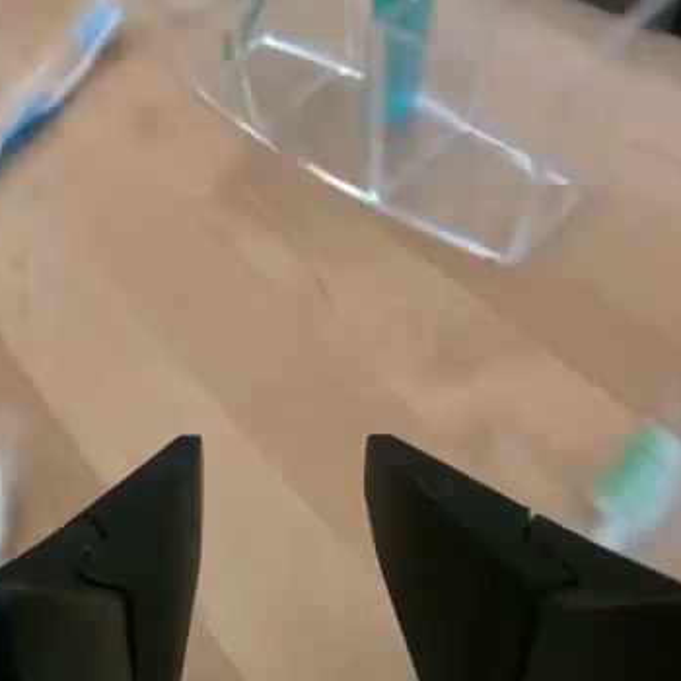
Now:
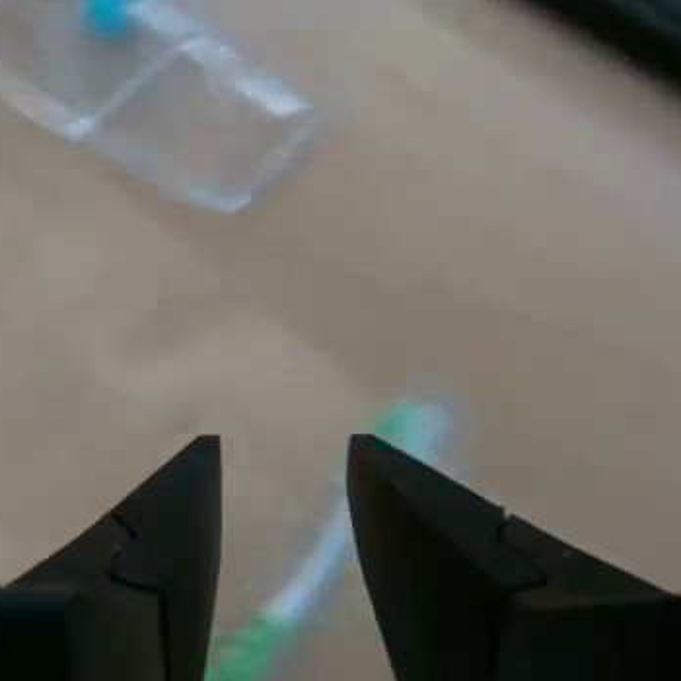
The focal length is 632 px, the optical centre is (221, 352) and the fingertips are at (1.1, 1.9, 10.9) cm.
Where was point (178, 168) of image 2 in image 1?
[460, 230]
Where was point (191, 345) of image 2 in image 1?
[476, 373]
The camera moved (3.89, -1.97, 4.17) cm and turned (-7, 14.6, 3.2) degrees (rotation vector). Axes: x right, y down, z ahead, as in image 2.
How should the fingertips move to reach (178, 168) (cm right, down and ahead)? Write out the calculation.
Same point in image 1: (460, 230)
Lens distortion: small
Corrected for the turn = (460, 230) rotated by (7, -14.6, -3.2) degrees = (284, 149)
Shift in x = 284 - 178 = 106 px
Pixels from centre = 284 - 221 = 63 px
Depth = (focal length * move right - pixels from centre * move ahead) / shift = (632 * 3.89 - 63 * 4.17) / 106 = (2458.48 - 262.71) / 106 = 2195.77 / 106 = 20.7 cm
Right of the camera = (x - centre x) * depth / focal length = (178 - 221) * 20.7 / 632 = -1.4 cm
Down from the camera = (y - centre y) * depth / focal length = (168 - 352) * 20.7 / 632 = -6.0 cm
From the fingertips = (right, down, depth) - fingertips = (-1.4, -6.0, 20.7) - (1.1, 1.9, 10.9) = (-2.5, -7.9, 9.8) cm
Would closing now pinch that exact spot? no
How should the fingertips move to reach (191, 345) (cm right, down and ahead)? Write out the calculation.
Same point in image 1: (476, 373)
Lens distortion: small
Corrected for the turn = (476, 373) rotated by (7, -14.6, -3.2) degrees = (302, 287)
Shift in x = 302 - 191 = 111 px
Pixels from centre = 302 - 221 = 81 px
Depth = (focal length * move right - pixels from centre * move ahead) / shift = (632 * 3.89 - 81 * 4.17) / 111 = (2458.48 - 337.77) / 111 = 2120.71 / 111 = 19.1 cm
Right of the camera = (x - centre x) * depth / focal length = (191 - 221) * 19.1 / 632 = -0.9 cm
Down from the camera = (y - centre y) * depth / focal length = (345 - 352) * 19.1 / 632 = -0.2 cm
From the fingertips = (right, down, depth) - fingertips = (-0.9, -0.2, 19.1) - (1.1, 1.9, 10.9) = (-2.0, -2.1, 8.2) cm
Would closing now pinch that exact spot? no
